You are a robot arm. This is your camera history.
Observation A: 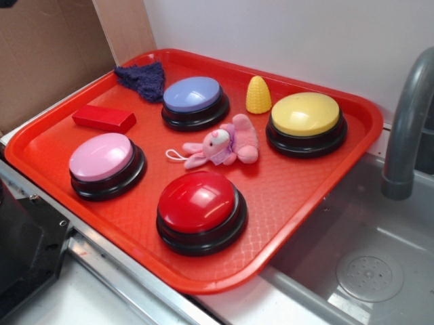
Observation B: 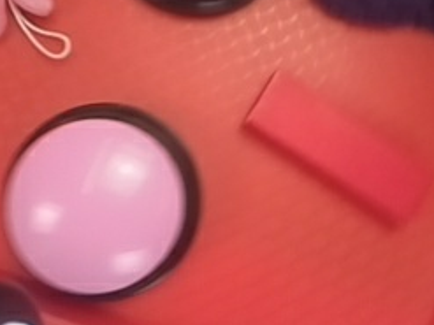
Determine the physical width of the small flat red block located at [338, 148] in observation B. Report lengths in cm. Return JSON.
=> {"result_cm": 3.3}
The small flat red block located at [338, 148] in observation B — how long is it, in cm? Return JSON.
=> {"result_cm": 9.4}
